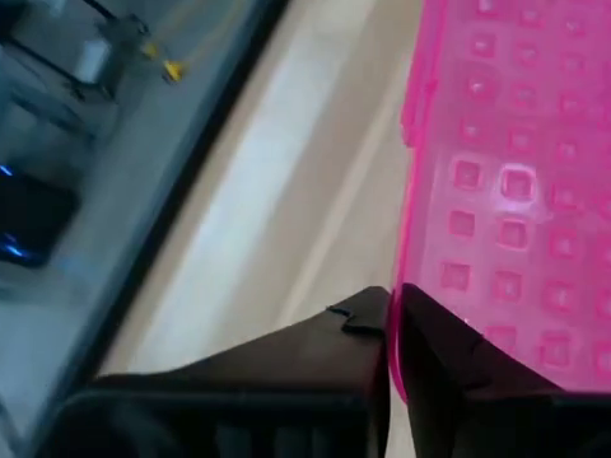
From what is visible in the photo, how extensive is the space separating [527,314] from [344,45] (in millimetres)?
234

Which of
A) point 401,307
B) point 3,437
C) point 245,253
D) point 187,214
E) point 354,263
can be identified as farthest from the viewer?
point 3,437

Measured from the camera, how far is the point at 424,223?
0.464ft

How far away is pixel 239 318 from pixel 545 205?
0.592 feet

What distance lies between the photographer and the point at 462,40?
0.163 m

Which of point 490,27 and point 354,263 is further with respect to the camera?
point 354,263

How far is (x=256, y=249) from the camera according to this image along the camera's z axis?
0.882ft

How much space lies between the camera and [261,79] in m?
0.337

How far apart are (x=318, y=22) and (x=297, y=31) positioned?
0.068ft

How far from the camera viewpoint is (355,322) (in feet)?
0.261

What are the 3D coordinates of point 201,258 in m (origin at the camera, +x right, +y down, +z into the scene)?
(-0.072, 0.021, 0.295)

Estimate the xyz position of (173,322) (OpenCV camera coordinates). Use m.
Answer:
(-0.089, 0.064, 0.287)

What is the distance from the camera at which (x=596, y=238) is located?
0.462 feet

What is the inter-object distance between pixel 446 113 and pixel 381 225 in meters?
0.082

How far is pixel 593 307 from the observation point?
13.3 cm

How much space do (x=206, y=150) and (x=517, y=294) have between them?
27.0 centimetres

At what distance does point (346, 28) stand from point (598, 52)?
0.183m

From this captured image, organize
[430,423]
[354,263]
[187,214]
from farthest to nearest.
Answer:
1. [187,214]
2. [354,263]
3. [430,423]

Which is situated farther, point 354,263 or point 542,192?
point 354,263

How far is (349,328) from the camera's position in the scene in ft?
0.253

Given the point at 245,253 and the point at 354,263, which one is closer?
the point at 354,263

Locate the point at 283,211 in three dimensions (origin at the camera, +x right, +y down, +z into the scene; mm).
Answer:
(-14, -11, 268)

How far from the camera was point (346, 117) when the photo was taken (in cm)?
26.8
